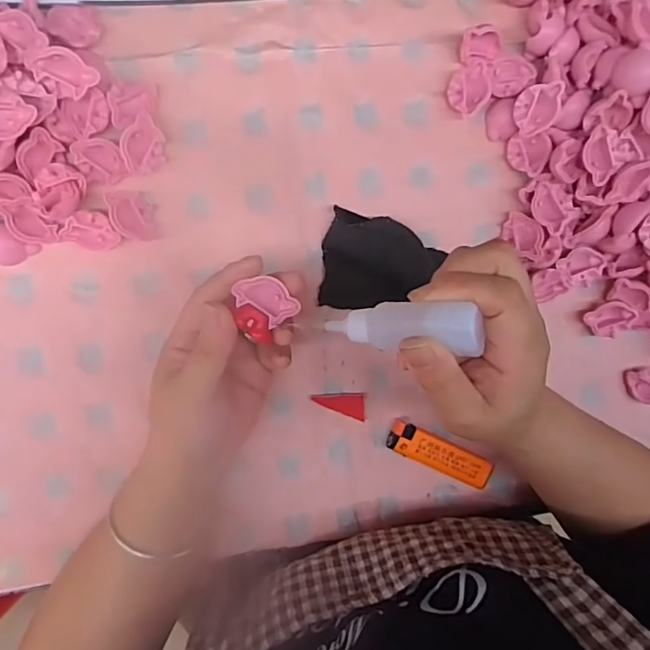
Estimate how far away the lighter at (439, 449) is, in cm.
37.6
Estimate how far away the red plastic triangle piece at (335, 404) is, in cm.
37.1
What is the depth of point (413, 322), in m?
0.233
